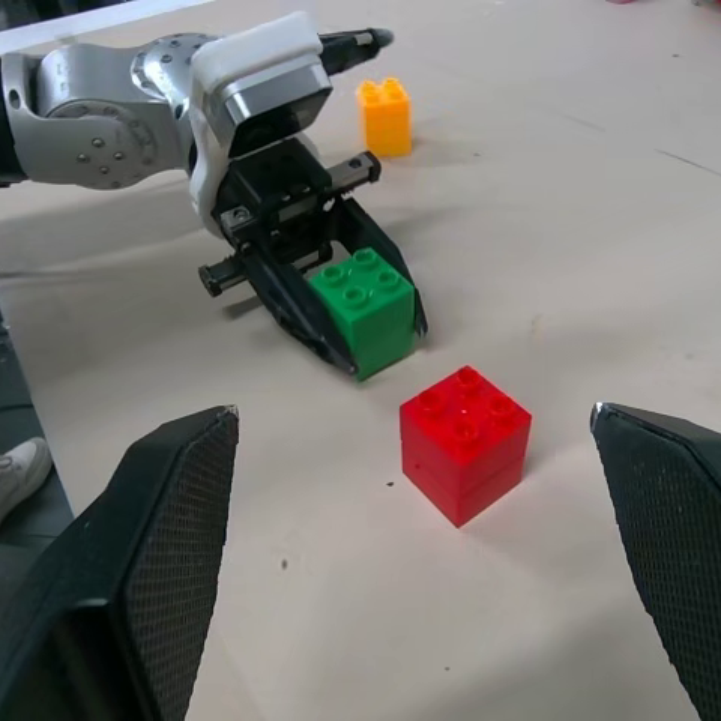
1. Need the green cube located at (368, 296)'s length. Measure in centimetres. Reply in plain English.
Physically, the green cube located at (368, 296) is about 4.7 centimetres in length.
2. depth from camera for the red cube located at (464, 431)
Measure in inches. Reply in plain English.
In this image, the depth of the red cube located at (464, 431) is roughly 7.1 inches.
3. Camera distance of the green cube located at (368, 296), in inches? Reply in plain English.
In camera coordinates, the green cube located at (368, 296) has a depth of 9.1 inches.
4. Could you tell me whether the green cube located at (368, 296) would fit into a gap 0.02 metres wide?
no
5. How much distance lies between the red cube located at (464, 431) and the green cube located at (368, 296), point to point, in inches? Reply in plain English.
Between the red cube located at (464, 431) and the green cube located at (368, 296), the distance is 2.9 inches.
